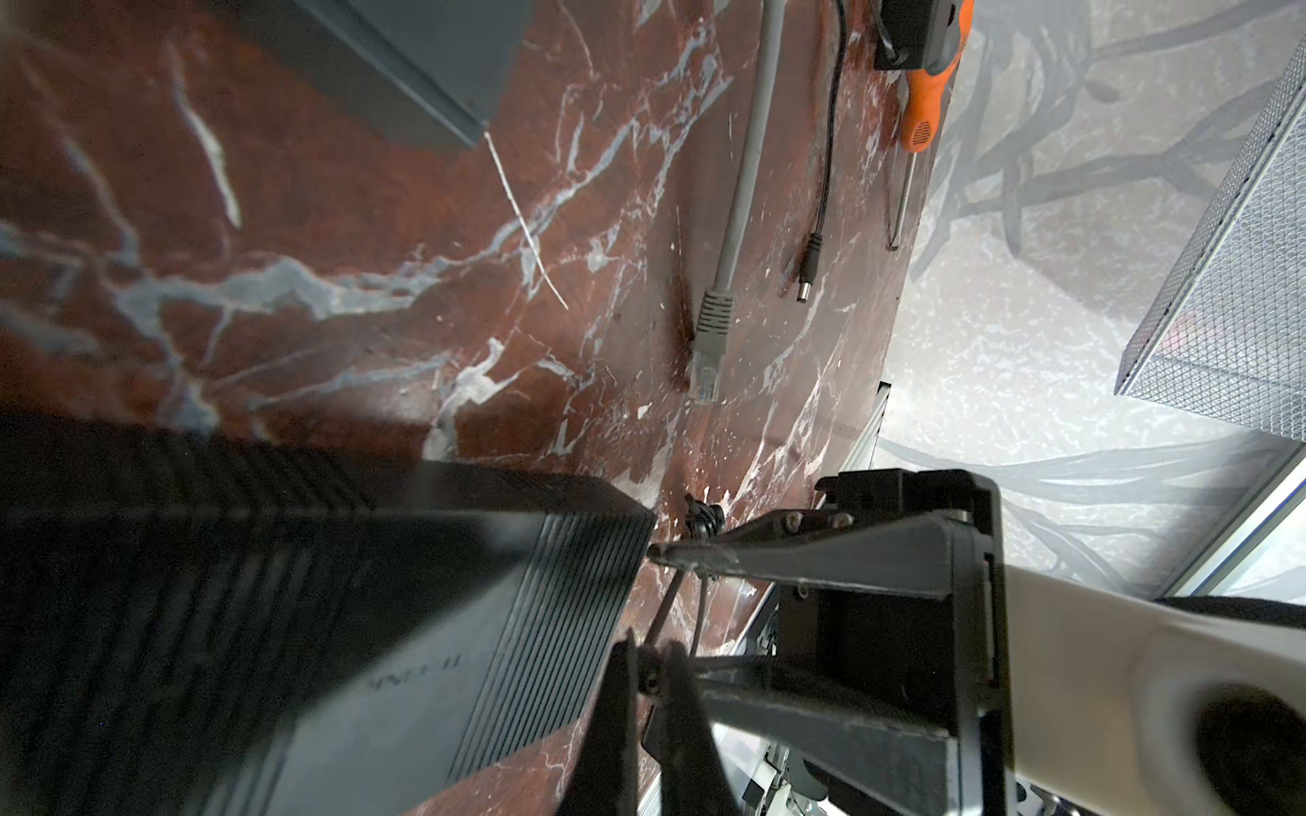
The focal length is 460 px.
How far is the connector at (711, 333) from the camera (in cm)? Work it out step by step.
Actual size ≈ 4.2 cm
Edges: (700, 401), (719, 291)
Size in the image = √((719 - 700)² + (401 - 291)²) = 112 px
Distance = focal length × actual size / size in the image = 460 × 4.2 / 112 = 17.2 cm
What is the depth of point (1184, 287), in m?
0.349
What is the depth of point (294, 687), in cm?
6.9
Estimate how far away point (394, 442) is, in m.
0.098
